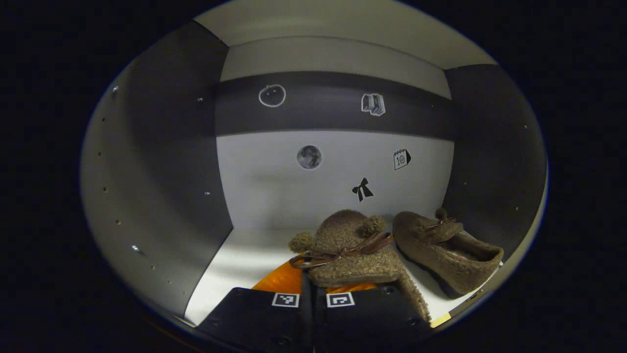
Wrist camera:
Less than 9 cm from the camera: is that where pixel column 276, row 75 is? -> No.
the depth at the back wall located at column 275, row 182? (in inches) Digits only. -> 10.3
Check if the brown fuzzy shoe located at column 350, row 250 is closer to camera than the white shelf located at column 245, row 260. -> Yes.
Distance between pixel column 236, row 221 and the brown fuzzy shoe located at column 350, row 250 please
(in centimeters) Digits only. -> 25.2
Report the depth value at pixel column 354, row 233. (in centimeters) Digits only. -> 13.4
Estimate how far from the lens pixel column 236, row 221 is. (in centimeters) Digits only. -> 28.0
